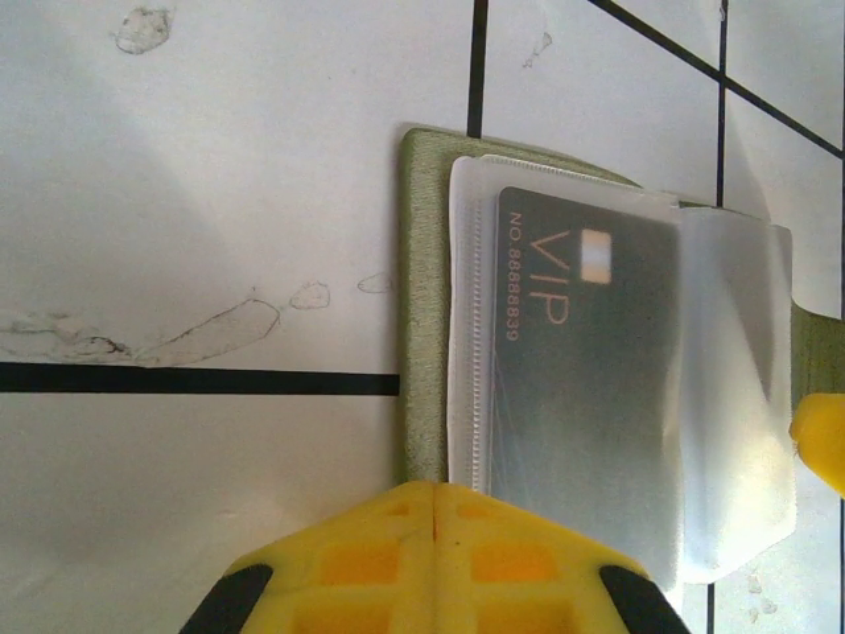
Do you need to move left to be aligned with the grey VIP card at pixel <581, 358>?
no
How should the TCP move vertically in its camera image, up or down, to point straight at the grey VIP card at pixel <581, 358>?
up
How deep is the grey VIP card at pixel <581, 358> relative to the fingertips, in the gripper's pointing direction? A rough figure will do. Write numbers in words.
one inch
hand lined up w/ the holder at pixel <425, 304> to within 1.7 inches?
yes
